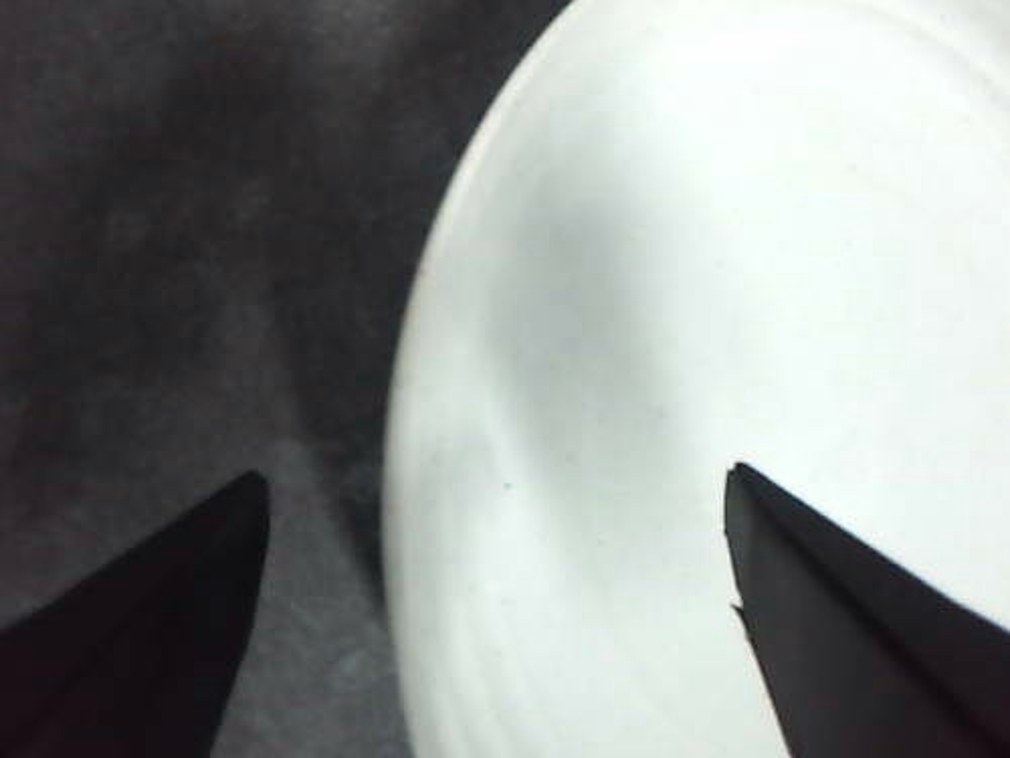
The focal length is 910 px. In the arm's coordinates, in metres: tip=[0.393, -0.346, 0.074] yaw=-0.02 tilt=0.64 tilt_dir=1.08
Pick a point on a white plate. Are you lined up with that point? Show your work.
White plate: pixel (788, 213)
Where the gripper would land if lowered straight down: (453, 489)
Gap right in the picture ≈ 0.074 m
Gap up in the picture ≈ 0.053 m
Picture right, in the arm's axes = (cos(yaw), sin(yaw)) = (cos(-0.02), sin(-0.02)) = (1.000, -0.020)
Picture up, in the arm's axes = (-sin(yaw), cos(yaw)) = (0.020, 1.000)
Move = gap right * picture right + gap up * picture up = 0.074 * (1.000, -0.020) + 0.053 * (0.020, 1.000) = (0.075, 0.052) m
Goal = tip + move = (0.393, -0.346) + (0.075, 0.052) = (0.468, -0.294) m
Length of the move = sqrt(0.075^2 + 0.052^2) = 0.091 m
Lined up (within 0.02 m)? 0.091 >= 0.02, so no
